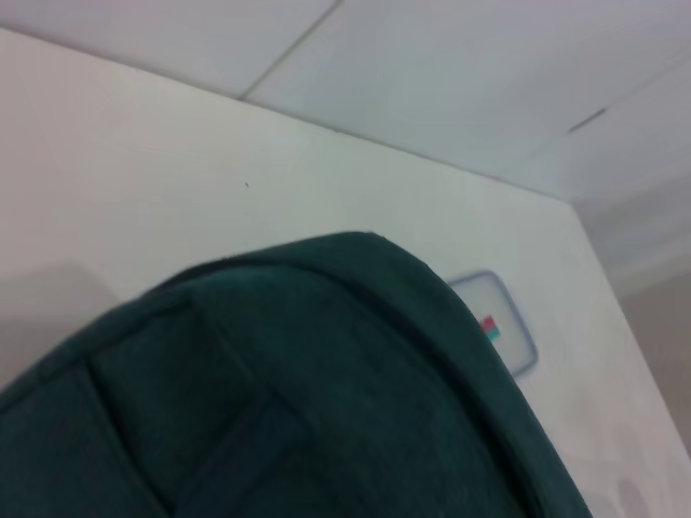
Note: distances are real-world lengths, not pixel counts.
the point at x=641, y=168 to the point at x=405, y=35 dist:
0.502m
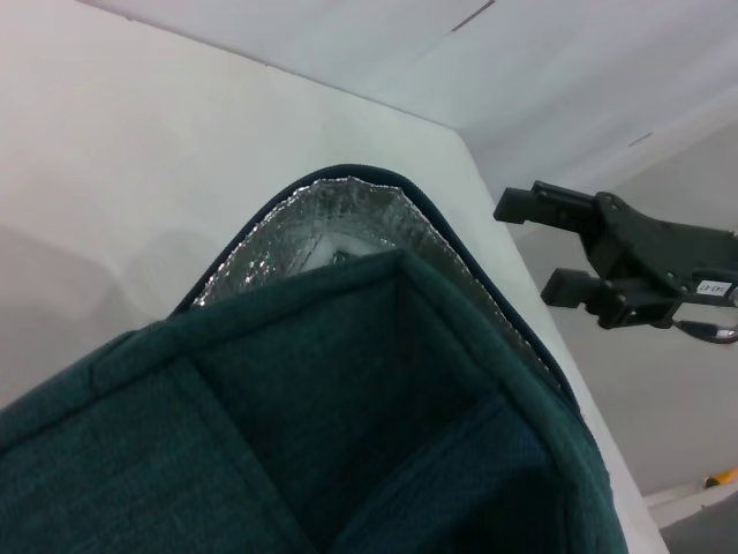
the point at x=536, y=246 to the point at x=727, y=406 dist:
0.496m
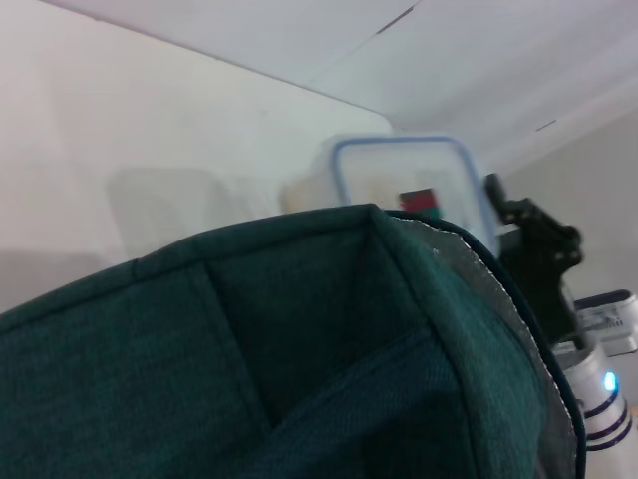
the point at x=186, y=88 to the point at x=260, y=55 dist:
0.091m
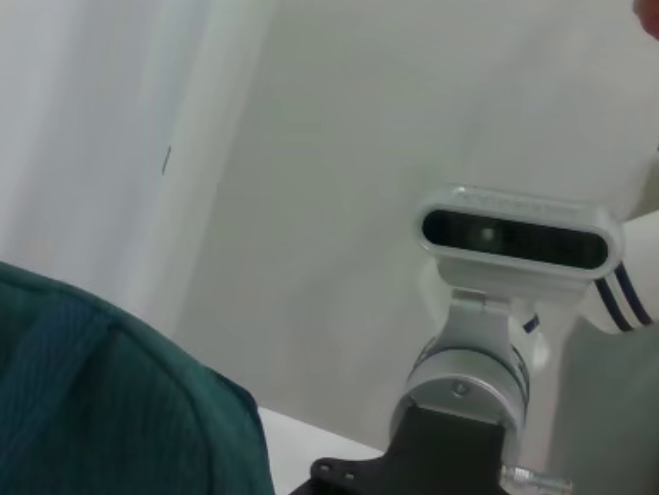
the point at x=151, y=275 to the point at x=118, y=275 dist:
0.142m
